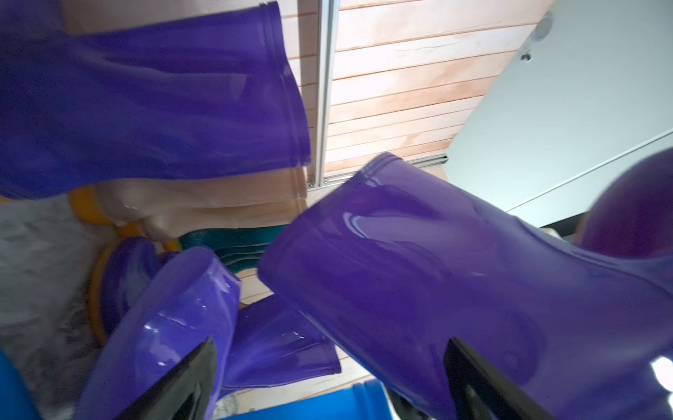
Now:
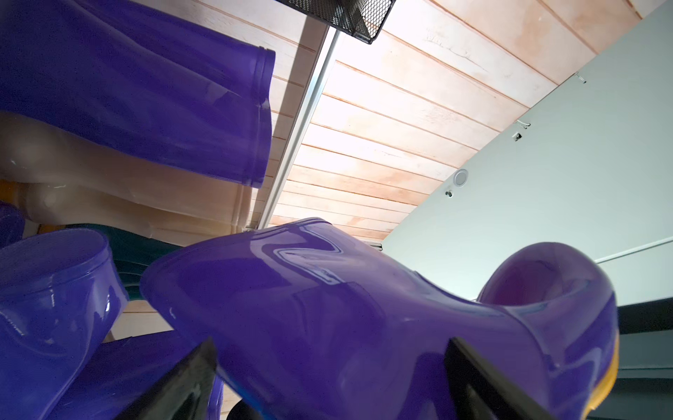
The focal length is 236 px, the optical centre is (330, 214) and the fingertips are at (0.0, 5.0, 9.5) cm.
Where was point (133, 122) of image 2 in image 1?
[187, 150]
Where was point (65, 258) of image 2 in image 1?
[193, 272]
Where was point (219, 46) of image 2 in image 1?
[222, 28]
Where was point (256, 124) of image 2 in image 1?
[284, 98]
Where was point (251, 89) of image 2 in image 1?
[268, 61]
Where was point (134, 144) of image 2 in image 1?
[197, 170]
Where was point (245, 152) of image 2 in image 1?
[285, 135]
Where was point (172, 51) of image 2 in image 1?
[187, 59]
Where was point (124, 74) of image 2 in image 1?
[163, 109]
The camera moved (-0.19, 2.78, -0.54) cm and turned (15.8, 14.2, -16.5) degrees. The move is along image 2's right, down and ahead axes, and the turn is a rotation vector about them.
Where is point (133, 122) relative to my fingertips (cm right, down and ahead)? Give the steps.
In image 1: (187, 150)
Lens distortion: small
Without the rotation = (187, 150) rotated by (-15.8, -14.2, 16.5) degrees = (125, 159)
Shift in y = 159 − 122 = 37 px
Pixels from centre = 159 − 214 = -55 px
Depth = (focal length × move down − pixels from centre × move ahead) / shift = (236 × 2.78 − (-55) × (-0.54)) / 37 = (656.08 − 29.7) / 37 = 626.38 / 37 = 16.9 cm
Right of the camera ≈ -14.2 cm
Down from the camera ≈ -6.2 cm
Offset = (right, down, depth) − fingertips = (-14.2, -6.2, 16.9) − (0.0, 5.0, 9.5) = (-14.2, -11.2, 7.4) cm
Between the fingers? no
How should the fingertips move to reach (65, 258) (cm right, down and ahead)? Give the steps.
In image 1: (193, 272)
Lens distortion: small
Without the rotation = (193, 272) rotated by (-15.8, -14.2, 16.5) degrees = (51, 302)
Shift in y = 302 − 258 = 44 px
Pixels from centre = 302 − 214 = 88 px
Depth = (focal length × move down − pixels from centre × move ahead) / shift = (236 × 2.78 − 88 × (-0.54)) / 44 = (656.08 − (-47.52)) / 44 = 703.6 / 44 = 16.0 cm
Right of the camera ≈ -18.0 cm
Down from the camera ≈ 2.7 cm
Offset = (right, down, depth) − fingertips = (-18.0, 2.7, 16.0) − (0.0, 5.0, 9.5) = (-18.0, -2.3, 6.5) cm
Between the fingers? no
